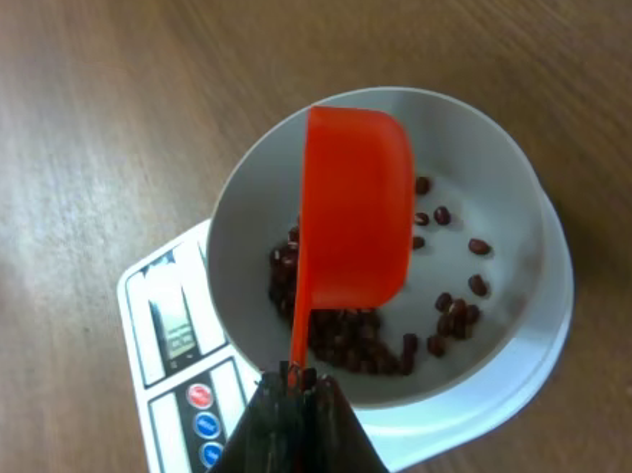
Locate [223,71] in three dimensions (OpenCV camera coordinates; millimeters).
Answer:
(-68, -122, 339)

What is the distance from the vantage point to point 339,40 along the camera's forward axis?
31.8 cm

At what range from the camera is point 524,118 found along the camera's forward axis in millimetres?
256

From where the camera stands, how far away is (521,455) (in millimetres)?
198

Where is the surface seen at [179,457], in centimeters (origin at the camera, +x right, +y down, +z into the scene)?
(-6.5, 10.6, 22.3)

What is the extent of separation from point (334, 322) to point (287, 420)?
12.1 cm

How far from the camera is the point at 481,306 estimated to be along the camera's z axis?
180mm

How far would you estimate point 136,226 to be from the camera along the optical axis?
0.308 metres

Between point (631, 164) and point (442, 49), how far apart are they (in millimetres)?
126

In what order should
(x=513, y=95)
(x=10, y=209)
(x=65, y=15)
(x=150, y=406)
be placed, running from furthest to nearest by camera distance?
(x=65, y=15) → (x=10, y=209) → (x=513, y=95) → (x=150, y=406)

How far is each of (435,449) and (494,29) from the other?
0.240m

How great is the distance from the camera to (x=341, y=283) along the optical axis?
110 mm

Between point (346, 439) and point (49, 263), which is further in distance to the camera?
point (49, 263)

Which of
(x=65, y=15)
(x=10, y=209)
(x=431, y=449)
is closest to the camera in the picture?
(x=431, y=449)

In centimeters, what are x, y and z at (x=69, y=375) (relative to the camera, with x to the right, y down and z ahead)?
(-14.9, 8.4, 27.9)

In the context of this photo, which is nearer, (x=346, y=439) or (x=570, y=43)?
(x=346, y=439)

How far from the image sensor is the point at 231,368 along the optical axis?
0.227 meters

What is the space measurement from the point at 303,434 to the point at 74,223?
31.0 cm

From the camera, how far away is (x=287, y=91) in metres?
0.314

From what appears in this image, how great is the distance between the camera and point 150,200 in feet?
1.027

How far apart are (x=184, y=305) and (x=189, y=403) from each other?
1.98 inches

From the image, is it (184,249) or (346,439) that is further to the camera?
(184,249)

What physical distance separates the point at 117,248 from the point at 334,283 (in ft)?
0.782
